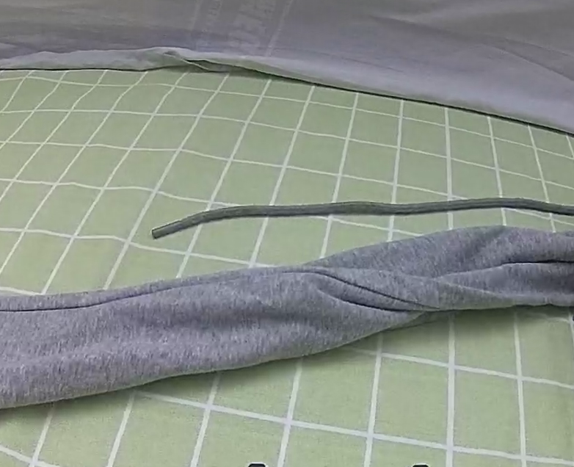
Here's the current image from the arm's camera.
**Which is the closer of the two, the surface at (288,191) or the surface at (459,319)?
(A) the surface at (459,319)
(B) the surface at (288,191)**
A

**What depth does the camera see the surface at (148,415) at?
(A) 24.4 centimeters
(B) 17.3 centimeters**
A

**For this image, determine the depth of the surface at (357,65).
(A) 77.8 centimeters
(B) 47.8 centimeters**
B

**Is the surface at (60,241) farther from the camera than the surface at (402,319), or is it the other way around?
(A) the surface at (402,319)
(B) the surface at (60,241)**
B

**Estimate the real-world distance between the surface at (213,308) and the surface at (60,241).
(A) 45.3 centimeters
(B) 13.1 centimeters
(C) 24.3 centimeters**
B

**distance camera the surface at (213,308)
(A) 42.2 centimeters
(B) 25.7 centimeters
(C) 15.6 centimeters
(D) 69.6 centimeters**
B

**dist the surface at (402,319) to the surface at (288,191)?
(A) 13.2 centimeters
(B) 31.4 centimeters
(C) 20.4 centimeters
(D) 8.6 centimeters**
A

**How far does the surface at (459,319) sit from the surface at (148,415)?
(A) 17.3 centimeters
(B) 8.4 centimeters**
A

